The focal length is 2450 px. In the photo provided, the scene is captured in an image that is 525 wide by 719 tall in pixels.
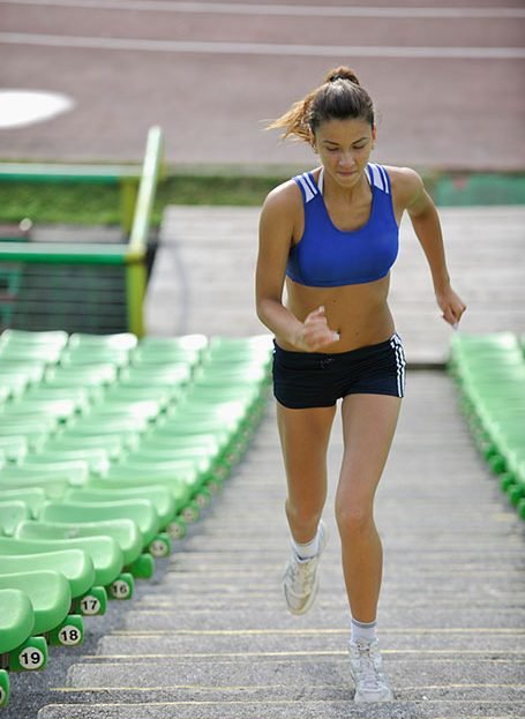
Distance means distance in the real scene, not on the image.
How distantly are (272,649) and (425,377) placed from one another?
40.2 feet

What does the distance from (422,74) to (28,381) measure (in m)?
17.1

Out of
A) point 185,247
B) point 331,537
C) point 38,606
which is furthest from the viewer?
point 185,247

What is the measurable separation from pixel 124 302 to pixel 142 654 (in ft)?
48.8

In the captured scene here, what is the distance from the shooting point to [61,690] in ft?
22.7

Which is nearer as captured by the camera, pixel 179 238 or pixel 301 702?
pixel 301 702

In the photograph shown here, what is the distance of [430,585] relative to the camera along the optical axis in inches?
403

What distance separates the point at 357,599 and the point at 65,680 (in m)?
0.90

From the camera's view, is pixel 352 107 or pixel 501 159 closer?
pixel 352 107

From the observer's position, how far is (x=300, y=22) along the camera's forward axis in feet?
121

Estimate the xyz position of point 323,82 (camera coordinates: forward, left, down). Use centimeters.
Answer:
(721, -18, -82)

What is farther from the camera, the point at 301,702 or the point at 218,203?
the point at 218,203

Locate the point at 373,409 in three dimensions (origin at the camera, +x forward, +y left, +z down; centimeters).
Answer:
(730, -33, 15)

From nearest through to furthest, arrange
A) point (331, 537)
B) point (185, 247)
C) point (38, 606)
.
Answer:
point (38, 606), point (331, 537), point (185, 247)

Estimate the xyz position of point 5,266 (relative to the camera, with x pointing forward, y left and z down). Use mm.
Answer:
(23389, 2458, -893)

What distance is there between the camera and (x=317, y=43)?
3522cm

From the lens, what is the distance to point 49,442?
13491 millimetres

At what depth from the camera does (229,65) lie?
33688 mm

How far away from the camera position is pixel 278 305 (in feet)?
23.2

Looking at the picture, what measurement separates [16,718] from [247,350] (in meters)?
12.9

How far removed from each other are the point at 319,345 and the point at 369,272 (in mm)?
893

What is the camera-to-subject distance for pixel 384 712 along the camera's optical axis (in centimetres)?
667

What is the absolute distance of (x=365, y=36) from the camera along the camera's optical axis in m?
35.7
